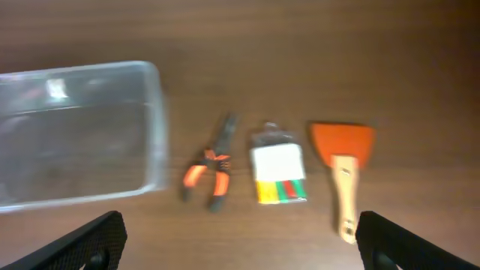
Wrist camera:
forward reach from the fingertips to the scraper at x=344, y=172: 0.247 m.
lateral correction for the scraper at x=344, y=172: Right.
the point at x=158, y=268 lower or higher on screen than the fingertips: Lower.
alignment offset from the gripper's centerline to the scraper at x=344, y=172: Right by 0.164 m, down by 0.140 m.
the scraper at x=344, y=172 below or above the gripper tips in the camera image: Above.
